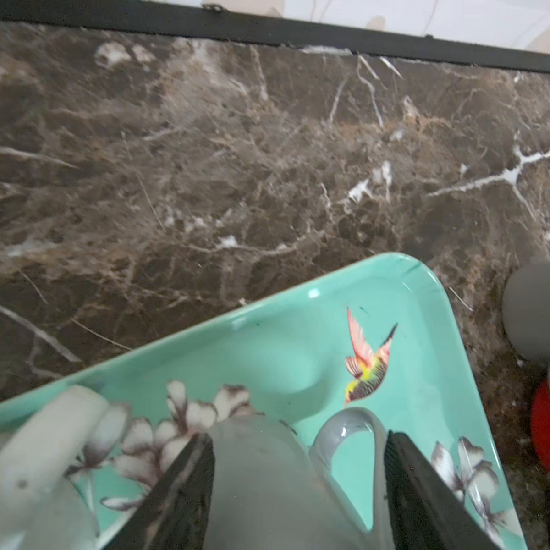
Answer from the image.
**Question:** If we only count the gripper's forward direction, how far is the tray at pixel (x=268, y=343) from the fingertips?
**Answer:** 0.08 m

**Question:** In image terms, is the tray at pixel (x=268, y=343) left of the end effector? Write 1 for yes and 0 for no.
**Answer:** 1

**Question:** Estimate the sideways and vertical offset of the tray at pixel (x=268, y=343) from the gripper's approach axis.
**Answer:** left by 0.02 m and down by 0.02 m

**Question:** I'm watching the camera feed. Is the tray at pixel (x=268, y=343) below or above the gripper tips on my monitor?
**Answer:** above

